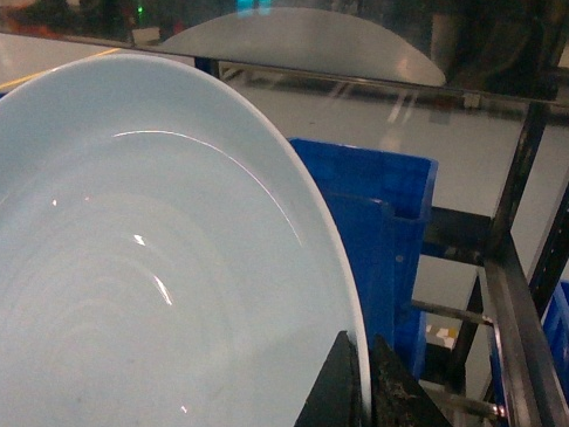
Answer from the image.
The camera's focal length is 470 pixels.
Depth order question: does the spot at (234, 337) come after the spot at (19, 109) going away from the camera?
no
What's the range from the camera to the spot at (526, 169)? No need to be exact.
35 inches
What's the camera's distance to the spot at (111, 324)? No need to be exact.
5 inches
